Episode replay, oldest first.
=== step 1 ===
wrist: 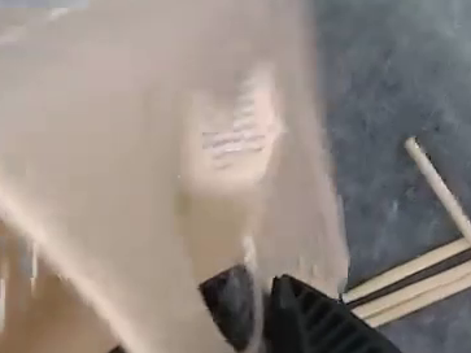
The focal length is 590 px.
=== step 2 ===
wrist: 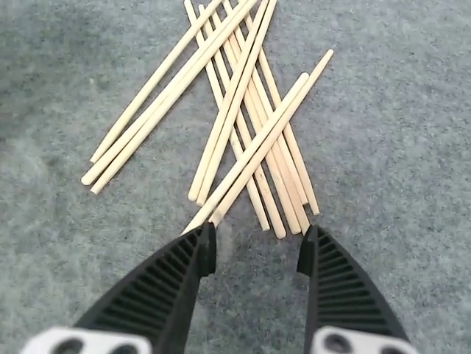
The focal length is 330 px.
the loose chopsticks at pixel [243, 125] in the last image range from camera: 22cm.
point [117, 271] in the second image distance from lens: 17cm.
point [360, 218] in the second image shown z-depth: 20cm.
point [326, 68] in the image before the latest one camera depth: 28cm.
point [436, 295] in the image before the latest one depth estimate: 28cm.
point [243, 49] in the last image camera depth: 24cm.
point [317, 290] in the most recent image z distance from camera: 10cm.
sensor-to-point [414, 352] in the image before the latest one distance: 28cm.
